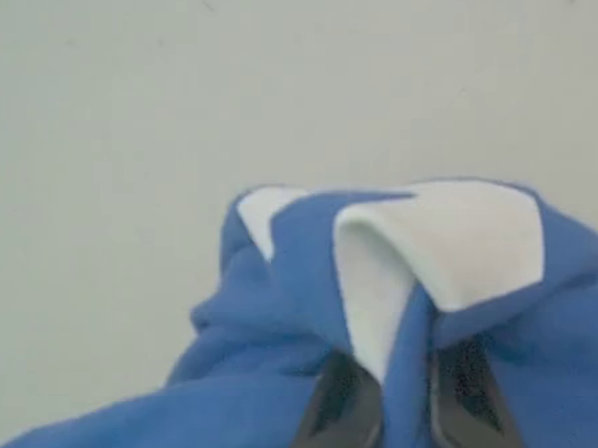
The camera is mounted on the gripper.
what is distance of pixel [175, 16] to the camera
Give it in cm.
~36 centimetres

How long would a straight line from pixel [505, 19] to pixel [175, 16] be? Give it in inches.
~7 inches

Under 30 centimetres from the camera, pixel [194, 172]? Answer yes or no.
no

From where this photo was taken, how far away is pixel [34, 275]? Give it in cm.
~43 centimetres

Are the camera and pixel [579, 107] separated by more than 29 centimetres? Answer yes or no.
yes

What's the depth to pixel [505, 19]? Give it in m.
~0.35 metres

